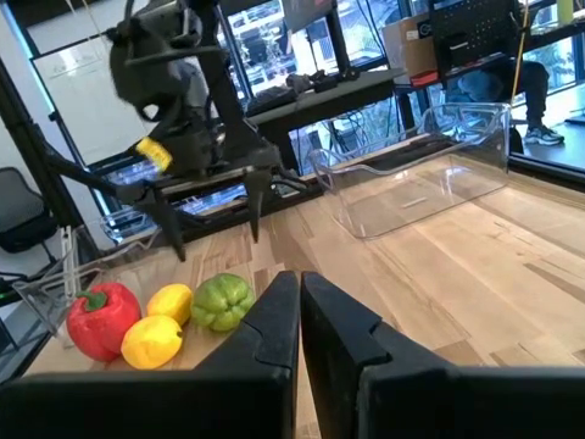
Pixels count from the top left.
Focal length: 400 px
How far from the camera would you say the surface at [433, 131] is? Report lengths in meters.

roughly 0.779 metres

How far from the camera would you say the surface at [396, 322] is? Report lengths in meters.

roughly 0.373 metres

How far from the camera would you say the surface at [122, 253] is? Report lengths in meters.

roughly 0.743 metres

